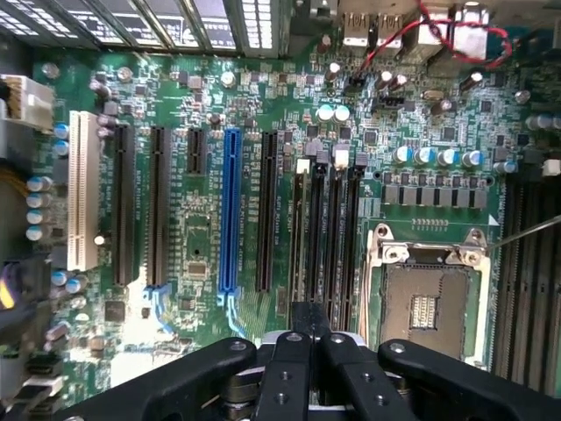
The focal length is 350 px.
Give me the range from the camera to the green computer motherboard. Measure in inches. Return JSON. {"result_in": 7.8}
